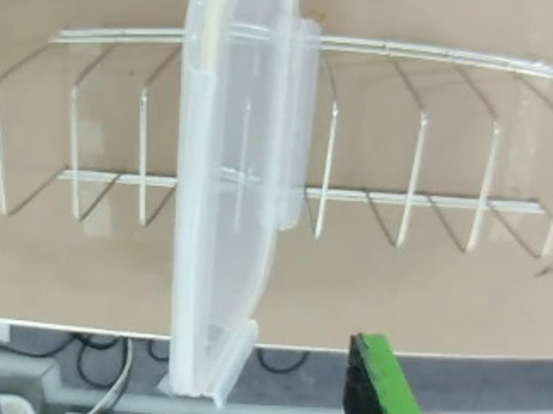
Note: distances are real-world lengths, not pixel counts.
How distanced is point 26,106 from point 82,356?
4.575 ft

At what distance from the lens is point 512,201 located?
374 mm

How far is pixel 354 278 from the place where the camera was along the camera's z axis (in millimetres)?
400

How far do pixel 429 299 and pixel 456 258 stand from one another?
0.112 feet

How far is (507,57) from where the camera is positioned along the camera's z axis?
0.34 m

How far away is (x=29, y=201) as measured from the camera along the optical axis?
38.4cm

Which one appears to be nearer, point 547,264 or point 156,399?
point 547,264

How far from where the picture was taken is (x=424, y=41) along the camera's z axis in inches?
13.36

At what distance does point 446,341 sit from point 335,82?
0.20 metres

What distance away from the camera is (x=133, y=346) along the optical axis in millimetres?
1594

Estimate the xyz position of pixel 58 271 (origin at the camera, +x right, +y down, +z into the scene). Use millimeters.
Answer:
(-149, 45, 407)

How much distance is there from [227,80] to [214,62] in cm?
1.6

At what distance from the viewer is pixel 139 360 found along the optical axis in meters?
1.61

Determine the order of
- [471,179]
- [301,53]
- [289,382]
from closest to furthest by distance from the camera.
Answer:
[301,53], [471,179], [289,382]

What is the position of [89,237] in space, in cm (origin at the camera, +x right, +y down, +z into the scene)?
(-12.3, 2.0, 39.4)

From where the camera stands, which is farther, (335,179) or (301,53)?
(335,179)

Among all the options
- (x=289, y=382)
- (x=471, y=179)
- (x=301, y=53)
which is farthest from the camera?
(x=289, y=382)

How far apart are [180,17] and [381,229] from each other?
17.6 cm

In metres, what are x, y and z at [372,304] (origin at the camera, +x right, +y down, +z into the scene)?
(0.065, 0.064, 0.408)

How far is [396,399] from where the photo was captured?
11.3 cm

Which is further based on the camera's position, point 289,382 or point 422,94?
point 289,382

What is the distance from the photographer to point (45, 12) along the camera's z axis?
1.100 feet

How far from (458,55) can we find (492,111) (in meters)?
0.04
